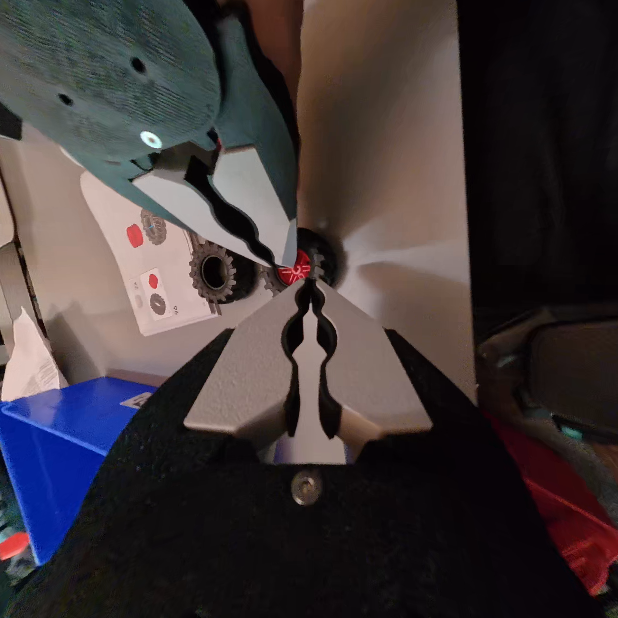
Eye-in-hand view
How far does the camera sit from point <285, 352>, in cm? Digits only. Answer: 9
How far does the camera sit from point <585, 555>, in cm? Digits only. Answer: 59
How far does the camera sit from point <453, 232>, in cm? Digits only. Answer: 16
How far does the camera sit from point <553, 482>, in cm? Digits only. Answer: 62
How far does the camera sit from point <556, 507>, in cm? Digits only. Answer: 69
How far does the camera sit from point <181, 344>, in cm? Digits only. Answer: 29
